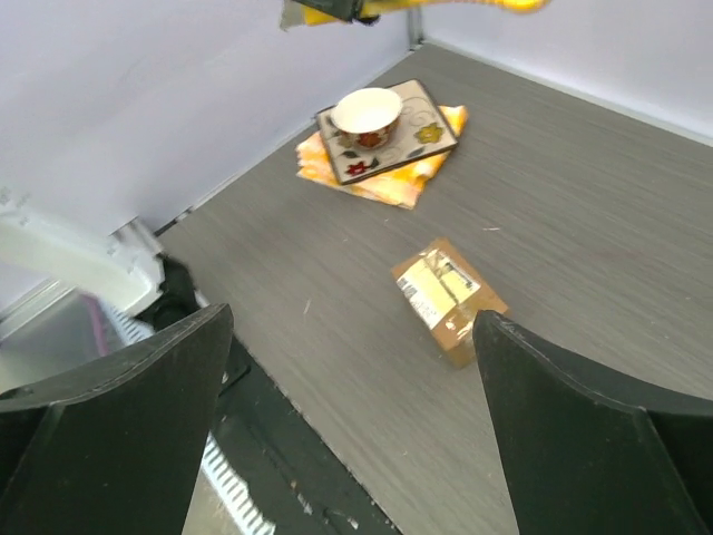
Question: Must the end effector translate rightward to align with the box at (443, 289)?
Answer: Yes.

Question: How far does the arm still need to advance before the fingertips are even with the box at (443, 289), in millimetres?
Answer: 215 millimetres.

